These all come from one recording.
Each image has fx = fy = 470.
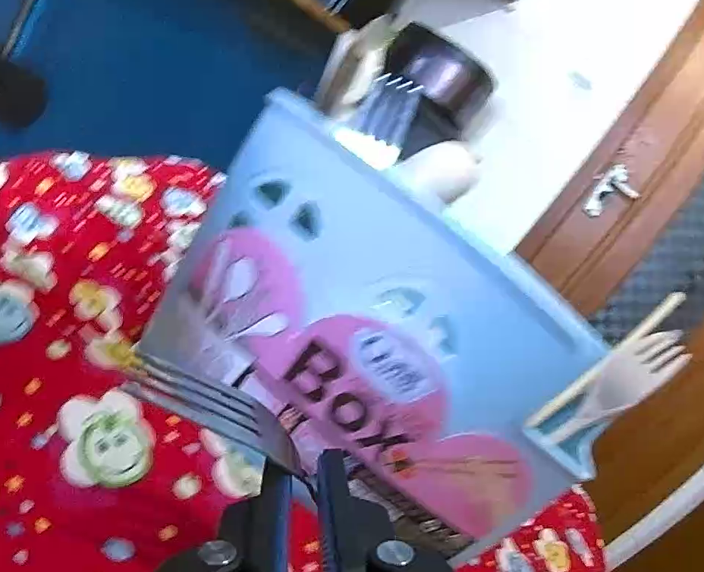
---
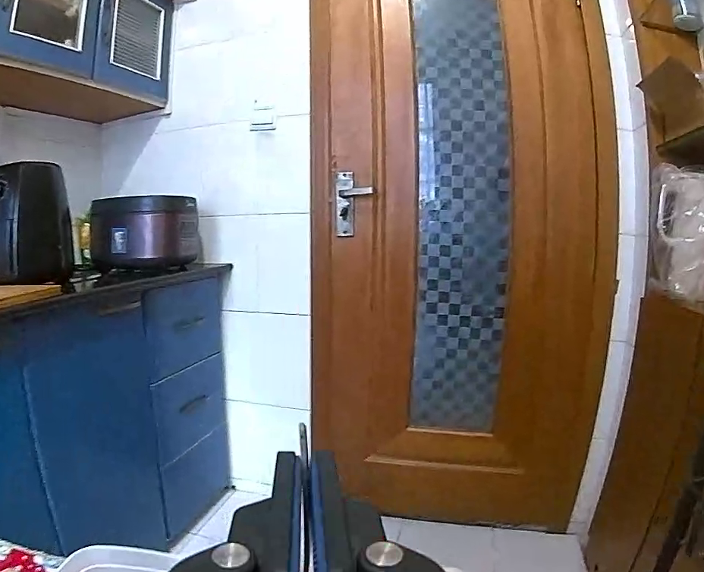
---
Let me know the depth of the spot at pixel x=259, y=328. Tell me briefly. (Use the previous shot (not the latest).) It's about 17.2 centimetres away.
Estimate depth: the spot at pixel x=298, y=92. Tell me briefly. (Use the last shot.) About 129.5 centimetres from the camera.
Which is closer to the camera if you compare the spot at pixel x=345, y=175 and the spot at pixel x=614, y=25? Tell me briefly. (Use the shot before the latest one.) Closer: the spot at pixel x=345, y=175
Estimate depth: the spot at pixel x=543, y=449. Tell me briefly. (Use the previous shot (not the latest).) That's 15.2 centimetres.
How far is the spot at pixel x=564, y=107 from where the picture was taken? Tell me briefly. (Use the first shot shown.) 124.2 centimetres from the camera.
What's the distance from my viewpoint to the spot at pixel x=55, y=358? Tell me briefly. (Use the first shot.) Around 15.2 centimetres.
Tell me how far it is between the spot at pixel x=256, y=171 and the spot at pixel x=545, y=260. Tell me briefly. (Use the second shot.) It's about 86.3 centimetres.
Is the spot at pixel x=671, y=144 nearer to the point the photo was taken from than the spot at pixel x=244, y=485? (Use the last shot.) yes
